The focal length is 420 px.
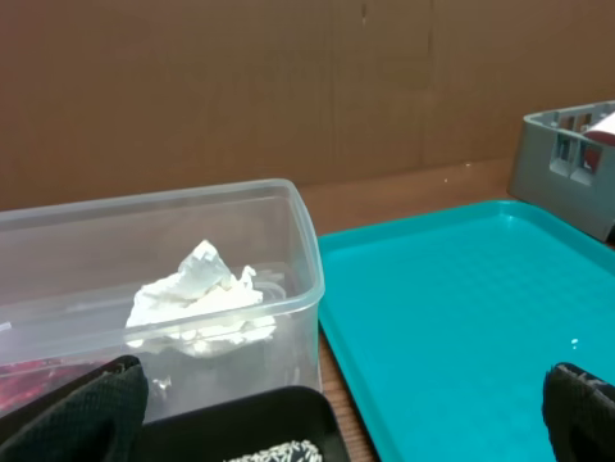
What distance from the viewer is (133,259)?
1.276 ft

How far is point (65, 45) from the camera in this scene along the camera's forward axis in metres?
0.489

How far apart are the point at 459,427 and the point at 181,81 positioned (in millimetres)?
481

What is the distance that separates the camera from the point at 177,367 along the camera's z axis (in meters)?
0.229

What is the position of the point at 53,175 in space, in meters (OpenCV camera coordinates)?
(-0.316, -0.070, 0.551)

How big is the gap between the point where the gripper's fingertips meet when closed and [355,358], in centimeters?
23.4

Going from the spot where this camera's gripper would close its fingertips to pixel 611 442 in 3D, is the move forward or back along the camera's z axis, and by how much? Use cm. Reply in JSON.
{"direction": "back", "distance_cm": 2.7}

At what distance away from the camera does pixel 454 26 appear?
0.558 meters

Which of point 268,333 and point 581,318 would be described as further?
point 581,318

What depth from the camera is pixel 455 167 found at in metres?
0.644

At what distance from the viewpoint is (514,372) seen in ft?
0.948

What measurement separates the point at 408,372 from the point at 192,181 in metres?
0.407

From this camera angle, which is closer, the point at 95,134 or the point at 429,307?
the point at 429,307

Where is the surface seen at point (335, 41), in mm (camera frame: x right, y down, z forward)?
(37, -245, 538)

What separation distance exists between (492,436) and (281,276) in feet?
0.743

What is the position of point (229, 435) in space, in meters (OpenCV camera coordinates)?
(-0.045, 0.121, 0.249)

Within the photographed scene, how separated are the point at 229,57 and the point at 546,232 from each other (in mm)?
431

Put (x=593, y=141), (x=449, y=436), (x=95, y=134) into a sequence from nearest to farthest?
(x=449, y=436)
(x=593, y=141)
(x=95, y=134)

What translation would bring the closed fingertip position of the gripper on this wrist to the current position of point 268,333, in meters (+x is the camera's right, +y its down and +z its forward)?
(-0.029, 0.022, 0.137)

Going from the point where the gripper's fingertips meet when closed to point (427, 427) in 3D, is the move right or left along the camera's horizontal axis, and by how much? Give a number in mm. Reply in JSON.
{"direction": "right", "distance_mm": 69}

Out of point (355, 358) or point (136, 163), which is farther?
point (136, 163)

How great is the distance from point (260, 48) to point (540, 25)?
16.21 inches

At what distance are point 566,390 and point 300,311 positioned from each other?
0.513 feet

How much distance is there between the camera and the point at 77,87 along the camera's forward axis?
1.676 ft

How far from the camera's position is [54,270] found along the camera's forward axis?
1.252 ft

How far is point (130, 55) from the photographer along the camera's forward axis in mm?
505

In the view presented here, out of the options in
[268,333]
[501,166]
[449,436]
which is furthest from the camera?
[501,166]
